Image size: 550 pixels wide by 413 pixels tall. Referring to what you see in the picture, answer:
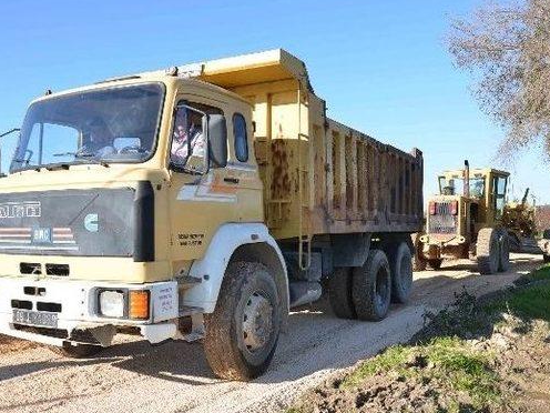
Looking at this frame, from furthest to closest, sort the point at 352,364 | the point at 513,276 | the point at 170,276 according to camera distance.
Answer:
the point at 513,276
the point at 352,364
the point at 170,276

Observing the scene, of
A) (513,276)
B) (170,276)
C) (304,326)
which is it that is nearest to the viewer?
(170,276)

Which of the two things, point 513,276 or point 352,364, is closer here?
point 352,364

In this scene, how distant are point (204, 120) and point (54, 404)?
2.71 meters

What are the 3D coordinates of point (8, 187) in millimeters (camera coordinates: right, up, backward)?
(-2445, 178, -5360)

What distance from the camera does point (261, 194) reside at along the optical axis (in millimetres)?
6310

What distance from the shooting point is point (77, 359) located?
6.32m

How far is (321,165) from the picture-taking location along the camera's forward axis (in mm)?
7273

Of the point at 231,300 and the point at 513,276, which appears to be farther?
the point at 513,276

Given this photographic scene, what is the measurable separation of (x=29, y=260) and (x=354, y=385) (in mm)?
3082

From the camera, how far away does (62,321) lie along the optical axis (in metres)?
4.75

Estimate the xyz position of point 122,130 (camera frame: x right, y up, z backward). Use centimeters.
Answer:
(-135, 68, -518)

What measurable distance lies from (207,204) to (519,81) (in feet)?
56.0

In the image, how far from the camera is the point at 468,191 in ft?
53.2

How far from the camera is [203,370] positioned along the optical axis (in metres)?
5.94

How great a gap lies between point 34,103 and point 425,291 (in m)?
8.74

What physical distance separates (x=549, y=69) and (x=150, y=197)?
54.3 ft

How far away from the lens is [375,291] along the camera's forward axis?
29.1 ft

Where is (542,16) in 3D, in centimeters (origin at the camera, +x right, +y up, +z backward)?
(838, 595, -1808)

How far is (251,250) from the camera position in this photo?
6060 mm

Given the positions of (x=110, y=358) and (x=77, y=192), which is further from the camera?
(x=110, y=358)

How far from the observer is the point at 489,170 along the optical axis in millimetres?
16909

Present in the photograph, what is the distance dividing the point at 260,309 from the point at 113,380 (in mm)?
1534
